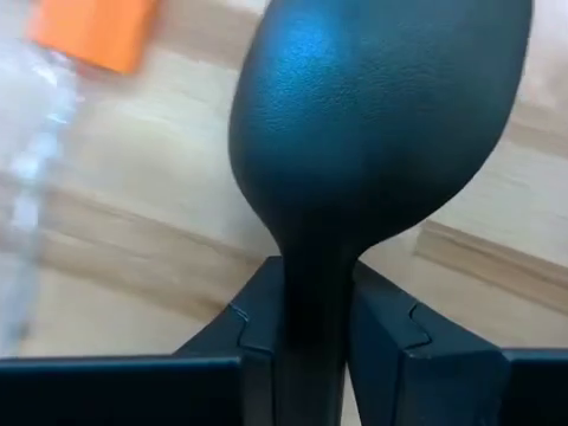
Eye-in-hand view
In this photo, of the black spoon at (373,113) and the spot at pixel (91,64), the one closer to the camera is the black spoon at (373,113).
